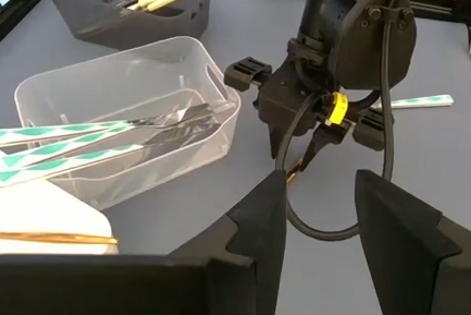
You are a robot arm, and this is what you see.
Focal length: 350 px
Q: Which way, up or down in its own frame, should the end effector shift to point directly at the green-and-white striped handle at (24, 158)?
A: Down.
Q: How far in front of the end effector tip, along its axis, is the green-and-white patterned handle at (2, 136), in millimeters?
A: Roughly 169 mm.
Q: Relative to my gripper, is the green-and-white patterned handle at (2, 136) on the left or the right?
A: Left.
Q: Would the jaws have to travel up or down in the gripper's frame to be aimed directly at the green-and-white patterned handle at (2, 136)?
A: Down.
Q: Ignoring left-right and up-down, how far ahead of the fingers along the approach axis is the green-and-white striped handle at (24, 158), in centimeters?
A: Roughly 15.8 cm.
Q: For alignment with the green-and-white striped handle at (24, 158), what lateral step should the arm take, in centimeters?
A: Left by 22.3 cm.
